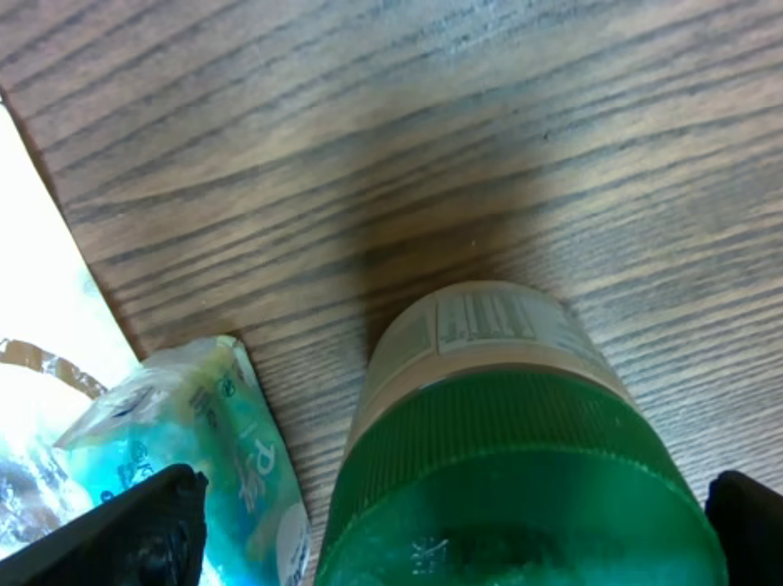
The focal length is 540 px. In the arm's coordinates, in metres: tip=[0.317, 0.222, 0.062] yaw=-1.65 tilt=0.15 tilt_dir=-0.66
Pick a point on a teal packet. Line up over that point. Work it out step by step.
Teal packet: pixel (184, 414)
Spot straight below the gripper: (449, 347)
Error right in the image ≈ -0.058 m
Error up in the image ≈ 0.002 m
Image right, in the arm's axes = (cos(yaw), sin(yaw)) = (cos(-1.65), sin(-1.65)) = (-0.079, -0.997)
Image up, in the arm's axes = (-sin(yaw), cos(yaw)) = (0.997, -0.079)
Move = error right × image right + error up × image up = -0.058 × (-0.079, -0.997) + 0.002 × (0.997, -0.079) = (0.007, 0.058) m
Goal = tip + move = (0.317, 0.222) + (0.007, 0.058) = (0.324, 0.280) m
Length of the move = √(0.007² + 0.058²) = 0.058 m
Lined up to begin with (within 0.02 m)? 0.058 ≥ 0.02, so no
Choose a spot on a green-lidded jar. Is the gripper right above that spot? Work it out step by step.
Green-lidded jar: pixel (511, 498)
Spot straight below the gripper: (449, 347)
Error right in the image ≈ 0.005 m
Error up in the image ≈ 0.016 m (measured in the arm's xy plane; from this camera angle, the point appears below the landing spot)
Image right, in the arm's axes = (cos(yaw), sin(yaw)) = (cos(-1.65), sin(-1.65)) = (-0.079, -0.997)
Image up, in the arm's axes = (-sin(yaw), cos(yaw)) = (0.997, -0.079)
Move = error right × image right + error up × image up = 0.005 × (-0.079, -0.997) + 0.016 × (0.997, -0.079) = (0.016, -0.006) m
Goal = tip + move = (0.317, 0.222) + (0.016, -0.006) = (0.333, 0.216) m
Length of the move = √(0.016² + (-0.006)²) = 0.017 m
Lined up (within 0.02 m)? 0.017 < 0.02, so yes
